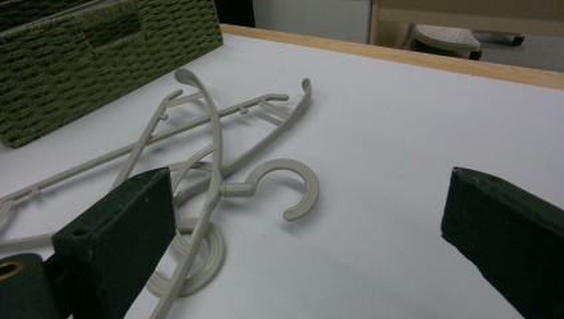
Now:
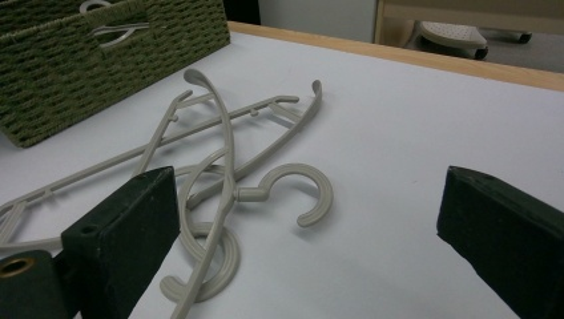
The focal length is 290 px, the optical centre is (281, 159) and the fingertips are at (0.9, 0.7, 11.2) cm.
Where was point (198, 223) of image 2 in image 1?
[185, 219]
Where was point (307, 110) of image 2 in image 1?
[297, 108]
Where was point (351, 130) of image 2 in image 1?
[341, 127]
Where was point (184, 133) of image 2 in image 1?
[172, 132]
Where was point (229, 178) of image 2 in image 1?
[216, 174]
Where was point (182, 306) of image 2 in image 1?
[164, 300]
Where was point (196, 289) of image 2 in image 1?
[180, 283]
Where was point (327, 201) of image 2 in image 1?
[314, 195]
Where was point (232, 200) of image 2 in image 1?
[218, 195]
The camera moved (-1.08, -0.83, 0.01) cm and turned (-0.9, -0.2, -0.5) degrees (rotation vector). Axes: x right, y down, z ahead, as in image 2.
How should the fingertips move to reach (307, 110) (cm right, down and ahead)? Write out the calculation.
Match in image 1: (297, 108)
Lens distortion: small
Corrected for the turn = (297, 108) rotated by (0.9, 0.2, 0.5) degrees = (299, 103)
Parallax in x = 299 - 307 = -8 px, too small to triangulate
Estimated depth ≈ 33.1 cm
Right of the camera = (x - centre x) × depth / focal length = (307 - 281) × 33.1 / 290 = 3.0 cm
Down from the camera = (y - centre y) × depth / focal length = (110 - 159) × 33.1 / 290 = -5.6 cm
From the fingertips = (right, down, depth) - fingertips = (3.0, -5.6, 33.1) - (0.9, 0.7, 11.2) = (2.1, -6.3, 21.9) cm
Between the fingers? no
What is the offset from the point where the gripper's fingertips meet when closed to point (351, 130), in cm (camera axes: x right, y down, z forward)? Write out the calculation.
Match in image 1: (341, 127)
Lens distortion: small
Corrected for the turn = (341, 127) rotated by (0.9, 0.2, 0.5) degrees = (342, 123)
Parallax in x = 342 - 351 = -9 px, too small to triangulate
Estimated depth ≈ 32.1 cm
Right of the camera = (x - centre x) × depth / focal length = (351 - 281) × 32.1 / 290 = 7.7 cm
Down from the camera = (y - centre y) × depth / focal length = (130 - 159) × 32.1 / 290 = -3.2 cm
From the fingertips = (right, down, depth) - fingertips = (7.7, -3.2, 32.1) - (0.9, 0.7, 11.2) = (6.8, -3.9, 20.9) cm
Between the fingers? no
